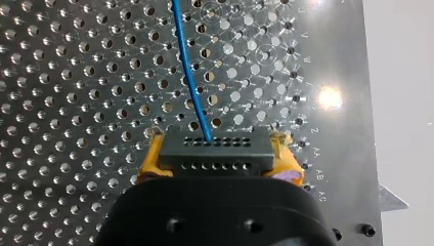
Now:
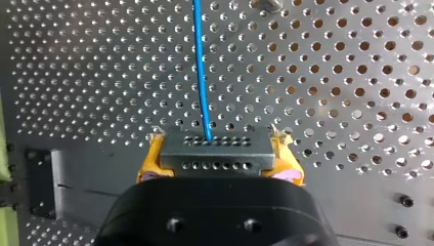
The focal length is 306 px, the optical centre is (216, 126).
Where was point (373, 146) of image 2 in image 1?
[31, 223]
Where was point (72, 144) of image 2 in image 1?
out of view
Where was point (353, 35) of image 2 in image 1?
out of view
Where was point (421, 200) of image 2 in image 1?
out of view
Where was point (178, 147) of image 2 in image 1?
on the gripper
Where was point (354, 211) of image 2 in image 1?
out of view
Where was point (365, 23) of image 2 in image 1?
out of view
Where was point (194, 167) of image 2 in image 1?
moved
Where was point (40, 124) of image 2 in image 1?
out of view
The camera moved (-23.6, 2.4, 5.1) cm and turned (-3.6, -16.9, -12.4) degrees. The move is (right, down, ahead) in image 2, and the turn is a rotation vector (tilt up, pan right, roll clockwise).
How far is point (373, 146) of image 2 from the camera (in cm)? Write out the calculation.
In image 1: (31, 223)
Lens distortion: small
With the camera's turn undone = (31, 223) rotated by (3.6, 16.9, 12.4) degrees = (128, 165)
Disparity in x = 128 - 373 = -245 px
Pixels from centre = 128 - 216 = -88 px
Depth = (focal length · move right - pixels from centre · move ahead) / disparity = (306 · (-23.6) - (-88) · 5.1) / (-245) = (-7221.6 - (-448.8)) / (-245) = -6772.8 / (-245) = 27.6 cm
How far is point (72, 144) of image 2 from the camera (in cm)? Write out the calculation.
In image 1: out of view, so can't triangulate
Depth by eye ≈ 40.4 cm
